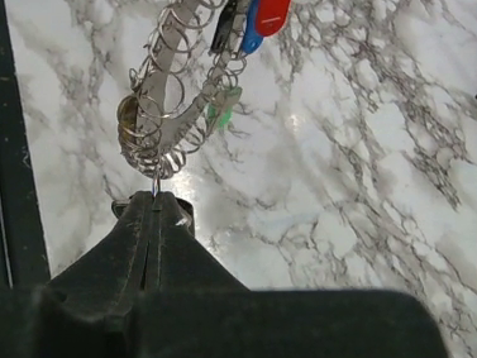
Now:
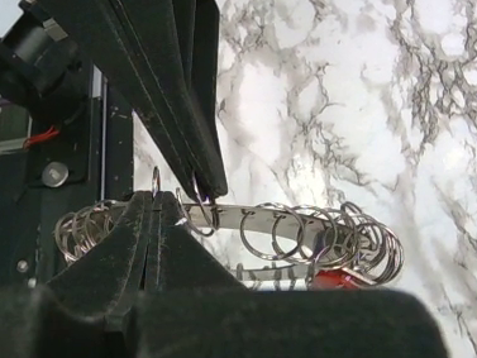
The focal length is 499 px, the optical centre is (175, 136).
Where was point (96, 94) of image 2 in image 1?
out of view
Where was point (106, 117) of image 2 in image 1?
out of view
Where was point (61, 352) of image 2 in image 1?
on the gripper
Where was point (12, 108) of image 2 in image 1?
out of view
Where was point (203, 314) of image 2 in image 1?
on the gripper
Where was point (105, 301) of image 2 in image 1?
on the gripper
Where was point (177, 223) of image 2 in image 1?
on the gripper
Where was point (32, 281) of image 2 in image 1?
out of view
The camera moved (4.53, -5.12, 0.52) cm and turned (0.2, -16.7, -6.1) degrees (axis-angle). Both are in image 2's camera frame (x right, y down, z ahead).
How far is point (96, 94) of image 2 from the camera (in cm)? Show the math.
Same point in image 1: out of view, so can't triangulate
Depth by eye ≈ 59.1 cm
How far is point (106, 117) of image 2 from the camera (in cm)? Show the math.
Same point in image 1: out of view, so can't triangulate
Depth by eye ≈ 57.8 cm
